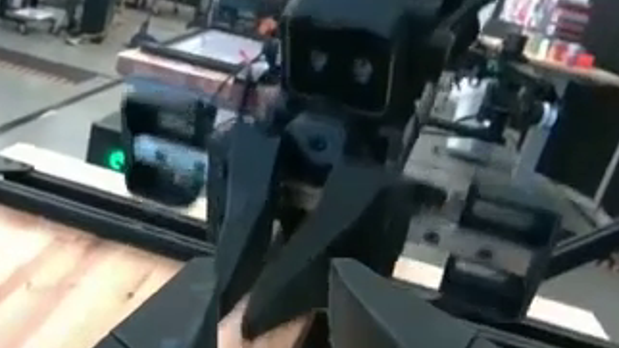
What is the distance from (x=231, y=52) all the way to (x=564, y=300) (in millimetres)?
1992

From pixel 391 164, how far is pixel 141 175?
0.389 feet

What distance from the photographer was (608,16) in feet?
13.09

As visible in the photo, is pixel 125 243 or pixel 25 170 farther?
pixel 25 170

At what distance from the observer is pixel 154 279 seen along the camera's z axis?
1.918 ft

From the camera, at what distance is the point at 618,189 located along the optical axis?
3919 mm

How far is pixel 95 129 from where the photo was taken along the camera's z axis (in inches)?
86.80

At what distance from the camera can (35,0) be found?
546.7cm

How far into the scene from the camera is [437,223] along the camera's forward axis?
0.866 feet

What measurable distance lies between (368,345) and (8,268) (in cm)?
52.6

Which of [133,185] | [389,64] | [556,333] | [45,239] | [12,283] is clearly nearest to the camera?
[389,64]

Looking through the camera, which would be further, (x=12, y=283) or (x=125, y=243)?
(x=125, y=243)

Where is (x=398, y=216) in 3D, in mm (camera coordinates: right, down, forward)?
(33, 16, 242)

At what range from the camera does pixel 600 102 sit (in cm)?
401.6

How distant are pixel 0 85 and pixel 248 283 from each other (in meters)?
4.34

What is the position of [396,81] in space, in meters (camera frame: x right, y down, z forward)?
(0.033, -0.036, 0.249)

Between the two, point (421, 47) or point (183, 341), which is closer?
point (183, 341)

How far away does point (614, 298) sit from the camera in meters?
3.21

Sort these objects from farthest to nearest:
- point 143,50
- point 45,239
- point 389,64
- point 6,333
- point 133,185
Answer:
1. point 143,50
2. point 45,239
3. point 6,333
4. point 133,185
5. point 389,64

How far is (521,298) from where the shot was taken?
267mm

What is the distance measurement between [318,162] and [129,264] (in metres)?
0.40

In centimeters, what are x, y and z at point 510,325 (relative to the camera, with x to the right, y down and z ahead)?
(20.1, 15.5, 66.2)
